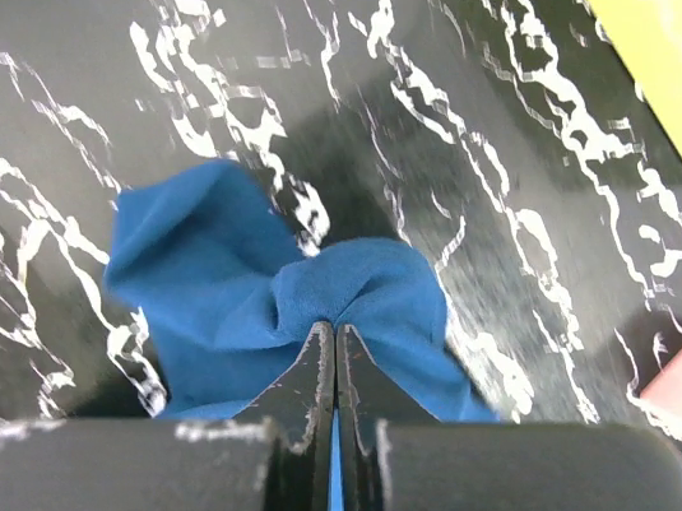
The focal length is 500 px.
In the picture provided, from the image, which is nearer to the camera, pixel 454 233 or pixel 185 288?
pixel 185 288

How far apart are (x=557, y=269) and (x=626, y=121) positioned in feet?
0.291

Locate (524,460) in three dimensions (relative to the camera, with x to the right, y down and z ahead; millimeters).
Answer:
(12, 13, 32)

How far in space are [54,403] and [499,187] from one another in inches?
11.19

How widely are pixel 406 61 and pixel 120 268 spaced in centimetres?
18.6

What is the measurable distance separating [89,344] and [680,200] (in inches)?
13.58

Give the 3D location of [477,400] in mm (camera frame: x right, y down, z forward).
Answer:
(79, 85, 287)

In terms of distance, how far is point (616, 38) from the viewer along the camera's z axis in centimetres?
26.7

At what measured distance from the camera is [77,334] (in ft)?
0.932

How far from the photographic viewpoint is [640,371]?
28.6cm

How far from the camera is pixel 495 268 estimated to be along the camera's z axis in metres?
0.281

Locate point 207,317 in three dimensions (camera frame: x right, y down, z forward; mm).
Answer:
(-64, 30, 239)

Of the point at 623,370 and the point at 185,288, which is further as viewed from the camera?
the point at 623,370

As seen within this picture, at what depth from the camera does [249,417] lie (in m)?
0.082

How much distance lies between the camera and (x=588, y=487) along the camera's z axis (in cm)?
3.1

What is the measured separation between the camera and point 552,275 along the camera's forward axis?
11.08 inches

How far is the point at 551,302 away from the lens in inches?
11.13

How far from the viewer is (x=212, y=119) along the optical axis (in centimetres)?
27.4

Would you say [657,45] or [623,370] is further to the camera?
[623,370]

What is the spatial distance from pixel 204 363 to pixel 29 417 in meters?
0.118

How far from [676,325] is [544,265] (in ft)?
0.282
